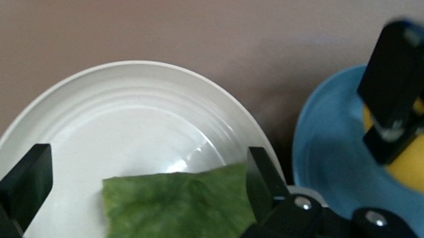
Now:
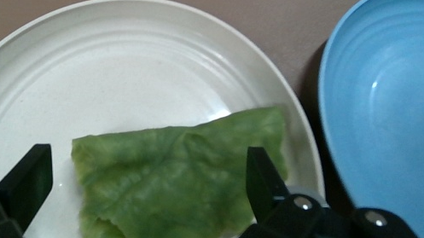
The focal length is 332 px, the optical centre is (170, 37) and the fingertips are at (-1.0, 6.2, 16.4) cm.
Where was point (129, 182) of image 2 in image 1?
[145, 217]
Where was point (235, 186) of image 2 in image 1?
[225, 223]
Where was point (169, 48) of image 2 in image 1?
[177, 104]
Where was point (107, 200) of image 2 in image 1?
[127, 230]
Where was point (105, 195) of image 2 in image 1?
[126, 226]
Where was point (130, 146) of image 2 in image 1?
[146, 187]
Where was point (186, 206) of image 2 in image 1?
[189, 237]
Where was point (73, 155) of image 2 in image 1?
[103, 193]
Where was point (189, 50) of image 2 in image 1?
[193, 107]
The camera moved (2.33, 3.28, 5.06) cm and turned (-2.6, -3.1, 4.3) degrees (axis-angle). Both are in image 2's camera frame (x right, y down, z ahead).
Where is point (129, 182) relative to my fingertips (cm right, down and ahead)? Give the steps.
Match in image 1: (145, 217)
Lens distortion: small
Without the rotation = (145, 217) rotated by (2.6, 3.1, -4.3) degrees = (176, 198)
Shift in x = 176 - 129 = 47 px
Pixels from centre = 176 - 170 = 6 px
Depth = (focal length * move right - pixels from centre * move ahead) / shift = (332 * 2.33 - 6 * 5.06) / 47 = (773.56 - 30.36) / 47 = 743.2 / 47 = 15.8 cm
Right of the camera = (x - centre x) * depth / focal length = (129 - 170) * 15.8 / 332 = -2.0 cm
Down from the camera = (y - centre y) * depth / focal length = (182 - 37) * 15.8 / 332 = 6.9 cm
Offset = (right, down, depth) - fingertips = (-2.0, 6.9, 15.8) - (-1.0, 6.2, 16.4) = (-1.0, 0.7, -0.6) cm
Between the fingers? yes
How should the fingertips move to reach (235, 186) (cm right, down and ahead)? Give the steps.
Match in image 1: (225, 223)
Lens distortion: small, but the parallax is too slight for a reliable depth
Estimated depth ~ 15.9 cm
Right of the camera = (x - centre x) * depth / focal length = (235 - 170) * 15.9 / 332 = 3.1 cm
Down from the camera = (y - centre y) * depth / focal length = (186 - 37) * 15.9 / 332 = 7.1 cm
Offset = (right, down, depth) - fingertips = (3.1, 7.1, 15.9) - (-1.0, 6.2, 16.4) = (4.1, 0.9, -0.5) cm
Between the fingers? maybe
